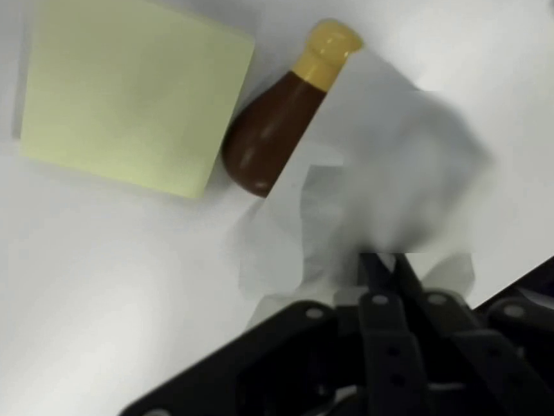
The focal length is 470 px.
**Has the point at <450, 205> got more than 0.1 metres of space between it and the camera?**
yes

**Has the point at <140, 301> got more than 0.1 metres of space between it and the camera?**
yes

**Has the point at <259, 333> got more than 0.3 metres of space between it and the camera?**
no

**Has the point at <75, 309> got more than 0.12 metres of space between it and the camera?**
yes

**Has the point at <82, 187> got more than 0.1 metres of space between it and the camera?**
yes

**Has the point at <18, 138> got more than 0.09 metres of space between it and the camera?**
yes

